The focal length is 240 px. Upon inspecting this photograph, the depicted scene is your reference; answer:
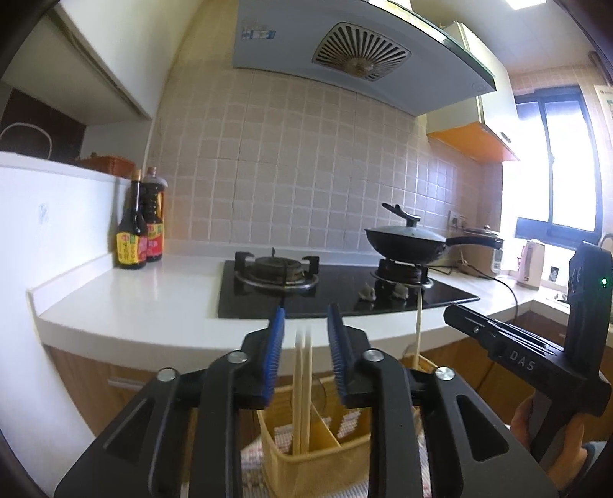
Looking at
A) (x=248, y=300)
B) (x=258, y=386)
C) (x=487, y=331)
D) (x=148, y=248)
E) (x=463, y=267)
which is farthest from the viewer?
(x=463, y=267)

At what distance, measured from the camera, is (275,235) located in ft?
2.89

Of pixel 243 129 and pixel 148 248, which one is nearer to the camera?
pixel 148 248

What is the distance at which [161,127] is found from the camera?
26.32 inches

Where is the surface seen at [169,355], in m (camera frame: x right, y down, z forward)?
(-0.183, 0.135, 0.255)

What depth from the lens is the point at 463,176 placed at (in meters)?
1.12

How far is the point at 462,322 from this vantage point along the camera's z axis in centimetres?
16.2

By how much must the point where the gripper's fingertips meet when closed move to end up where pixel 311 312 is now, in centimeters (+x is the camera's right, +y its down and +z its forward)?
(1.0, 7.3, 29.9)

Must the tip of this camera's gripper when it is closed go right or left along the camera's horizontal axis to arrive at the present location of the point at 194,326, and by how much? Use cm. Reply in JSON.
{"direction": "left", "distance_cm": 16.9}

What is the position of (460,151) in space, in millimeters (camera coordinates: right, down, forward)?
(910, -609, 1078)

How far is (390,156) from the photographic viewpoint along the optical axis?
0.96m

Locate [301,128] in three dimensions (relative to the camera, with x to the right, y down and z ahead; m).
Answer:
(-0.019, -0.492, 0.827)

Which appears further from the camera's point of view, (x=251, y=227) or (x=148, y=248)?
(x=251, y=227)

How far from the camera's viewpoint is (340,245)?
96.8 centimetres

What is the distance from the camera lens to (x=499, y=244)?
41.6 cm

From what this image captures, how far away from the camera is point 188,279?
52.4 cm

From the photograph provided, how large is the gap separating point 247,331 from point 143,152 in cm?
75.9

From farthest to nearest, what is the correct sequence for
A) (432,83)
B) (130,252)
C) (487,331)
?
(432,83) → (130,252) → (487,331)

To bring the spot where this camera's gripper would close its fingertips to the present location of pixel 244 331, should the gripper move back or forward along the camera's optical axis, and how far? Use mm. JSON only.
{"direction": "forward", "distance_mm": 198}

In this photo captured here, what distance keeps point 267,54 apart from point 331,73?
0.28 metres

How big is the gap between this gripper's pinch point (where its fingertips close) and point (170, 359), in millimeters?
246

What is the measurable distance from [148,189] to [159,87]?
0.43 metres

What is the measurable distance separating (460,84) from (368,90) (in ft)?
1.37

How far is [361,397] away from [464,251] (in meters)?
1.26

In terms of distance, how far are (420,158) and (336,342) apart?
1.19 m

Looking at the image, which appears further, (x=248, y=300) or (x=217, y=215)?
(x=217, y=215)

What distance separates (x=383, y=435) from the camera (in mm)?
43
